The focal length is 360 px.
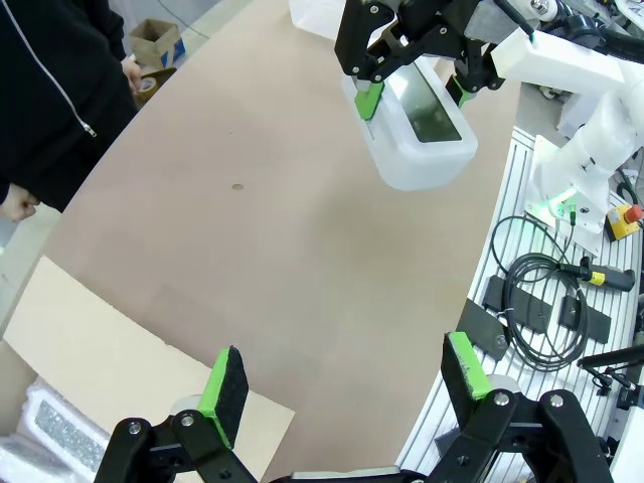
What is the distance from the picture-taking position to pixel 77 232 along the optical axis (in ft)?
1.31

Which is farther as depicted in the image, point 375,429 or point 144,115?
point 144,115

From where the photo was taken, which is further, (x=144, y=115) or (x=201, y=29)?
(x=201, y=29)

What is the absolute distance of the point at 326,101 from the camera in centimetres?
50.8

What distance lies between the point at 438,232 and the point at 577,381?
1.368 ft

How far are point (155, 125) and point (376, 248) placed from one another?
35.9cm

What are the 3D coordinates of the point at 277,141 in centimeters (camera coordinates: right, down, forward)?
(-6.9, -15.7, 47.5)

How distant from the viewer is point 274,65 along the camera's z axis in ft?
1.71

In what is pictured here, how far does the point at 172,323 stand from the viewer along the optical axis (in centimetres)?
38.2

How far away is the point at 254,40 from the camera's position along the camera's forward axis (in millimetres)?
537

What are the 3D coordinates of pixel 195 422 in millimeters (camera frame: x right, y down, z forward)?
(-38, 47, 92)

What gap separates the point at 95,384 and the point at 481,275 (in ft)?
1.90

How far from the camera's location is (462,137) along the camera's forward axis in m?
0.25

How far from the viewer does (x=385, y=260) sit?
0.44m

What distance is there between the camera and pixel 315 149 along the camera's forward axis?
18.80 inches

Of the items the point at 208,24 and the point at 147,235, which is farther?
the point at 208,24

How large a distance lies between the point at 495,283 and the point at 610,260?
0.33 meters

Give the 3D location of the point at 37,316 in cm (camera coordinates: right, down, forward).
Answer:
(-31.1, 6.4, 29.8)

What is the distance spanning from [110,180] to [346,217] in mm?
327

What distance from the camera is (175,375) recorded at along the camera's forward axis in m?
0.30

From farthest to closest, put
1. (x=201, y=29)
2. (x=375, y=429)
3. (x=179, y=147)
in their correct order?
(x=201, y=29)
(x=179, y=147)
(x=375, y=429)

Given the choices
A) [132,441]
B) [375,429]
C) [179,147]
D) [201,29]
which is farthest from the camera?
[201,29]

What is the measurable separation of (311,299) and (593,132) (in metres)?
0.55
